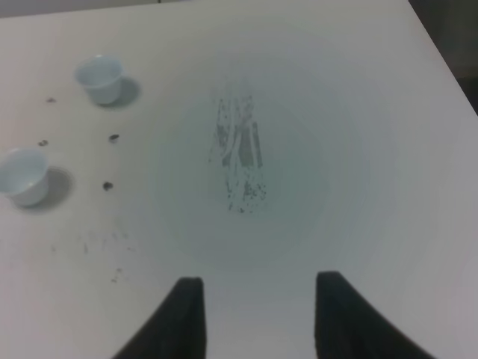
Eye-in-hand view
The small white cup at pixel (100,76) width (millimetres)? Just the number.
48

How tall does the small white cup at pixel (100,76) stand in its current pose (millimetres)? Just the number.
41

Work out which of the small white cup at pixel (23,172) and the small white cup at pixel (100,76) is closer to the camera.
small white cup at pixel (23,172)

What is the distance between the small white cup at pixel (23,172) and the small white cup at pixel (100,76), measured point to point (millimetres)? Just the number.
146

